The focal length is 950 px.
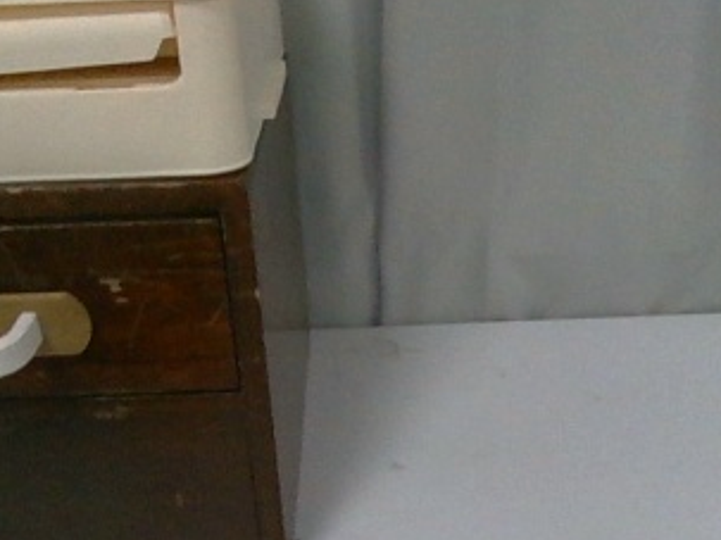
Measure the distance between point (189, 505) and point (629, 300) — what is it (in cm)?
38.4

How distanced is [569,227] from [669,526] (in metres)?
0.237

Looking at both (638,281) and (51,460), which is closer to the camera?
(51,460)

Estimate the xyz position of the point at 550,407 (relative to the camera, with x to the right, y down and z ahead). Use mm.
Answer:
(120, 88, 592)

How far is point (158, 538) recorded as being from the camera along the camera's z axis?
45.0 cm

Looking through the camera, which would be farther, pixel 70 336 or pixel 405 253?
pixel 405 253

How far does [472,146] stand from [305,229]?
0.127 metres

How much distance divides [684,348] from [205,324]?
15.33 inches

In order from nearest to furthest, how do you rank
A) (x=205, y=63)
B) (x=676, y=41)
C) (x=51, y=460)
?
(x=205, y=63) → (x=51, y=460) → (x=676, y=41)

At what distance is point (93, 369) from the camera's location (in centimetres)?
40.3

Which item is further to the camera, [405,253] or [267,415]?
[405,253]

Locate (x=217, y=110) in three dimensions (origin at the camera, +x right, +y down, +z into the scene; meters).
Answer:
(-0.052, -0.057, 0.355)

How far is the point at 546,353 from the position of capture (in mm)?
653

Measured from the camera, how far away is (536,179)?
2.095ft

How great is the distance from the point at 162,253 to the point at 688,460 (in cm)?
33.5

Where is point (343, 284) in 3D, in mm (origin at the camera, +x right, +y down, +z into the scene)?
(-12, 11, 681)

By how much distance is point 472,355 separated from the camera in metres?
0.654

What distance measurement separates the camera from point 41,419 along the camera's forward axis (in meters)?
0.416

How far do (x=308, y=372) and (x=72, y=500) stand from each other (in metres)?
0.229

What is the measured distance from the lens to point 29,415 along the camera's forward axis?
0.415 meters

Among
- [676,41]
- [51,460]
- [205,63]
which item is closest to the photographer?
[205,63]

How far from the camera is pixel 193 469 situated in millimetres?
430

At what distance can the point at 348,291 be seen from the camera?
2.245 ft
